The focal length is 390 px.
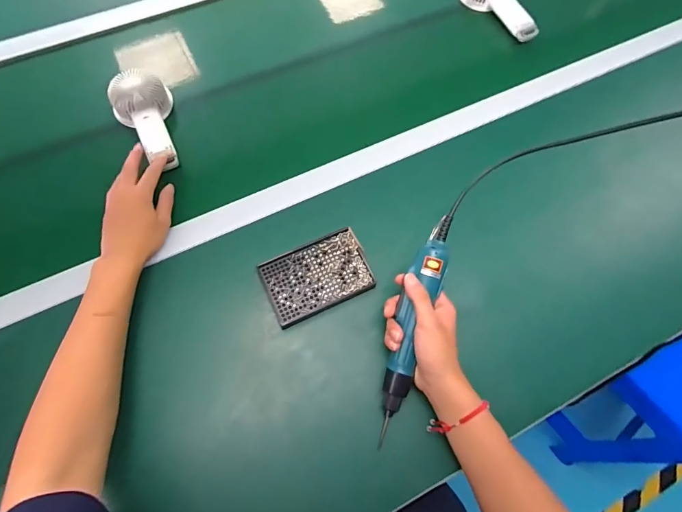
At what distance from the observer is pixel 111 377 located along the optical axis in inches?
16.26

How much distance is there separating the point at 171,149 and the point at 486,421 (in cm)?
54.4

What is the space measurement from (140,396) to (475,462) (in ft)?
1.253

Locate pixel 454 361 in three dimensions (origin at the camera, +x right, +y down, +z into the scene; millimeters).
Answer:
(124, 116, 429)

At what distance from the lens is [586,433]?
1028 mm

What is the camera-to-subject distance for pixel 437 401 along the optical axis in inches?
17.15

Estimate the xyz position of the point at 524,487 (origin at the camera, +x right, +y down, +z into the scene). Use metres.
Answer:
(0.182, 0.230, 0.390)

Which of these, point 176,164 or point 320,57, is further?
point 320,57

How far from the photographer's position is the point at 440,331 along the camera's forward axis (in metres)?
0.427

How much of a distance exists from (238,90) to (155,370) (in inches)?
22.02

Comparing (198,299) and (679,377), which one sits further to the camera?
(679,377)

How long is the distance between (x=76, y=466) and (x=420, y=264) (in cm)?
40.2

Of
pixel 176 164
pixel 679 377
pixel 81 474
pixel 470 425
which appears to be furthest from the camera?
pixel 679 377

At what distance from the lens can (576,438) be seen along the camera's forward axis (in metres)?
1.048

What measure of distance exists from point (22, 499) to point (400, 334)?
0.381m

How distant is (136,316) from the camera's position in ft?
1.564

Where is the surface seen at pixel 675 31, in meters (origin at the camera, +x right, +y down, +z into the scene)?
(0.597, -0.401, 0.712)

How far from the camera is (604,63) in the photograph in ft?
2.179

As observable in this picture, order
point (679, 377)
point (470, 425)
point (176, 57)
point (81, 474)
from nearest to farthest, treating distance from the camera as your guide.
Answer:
point (81, 474), point (470, 425), point (176, 57), point (679, 377)

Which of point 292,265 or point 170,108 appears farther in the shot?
point 170,108

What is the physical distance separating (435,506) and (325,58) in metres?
0.838

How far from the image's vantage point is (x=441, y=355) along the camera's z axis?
0.419m

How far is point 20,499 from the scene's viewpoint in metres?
0.318
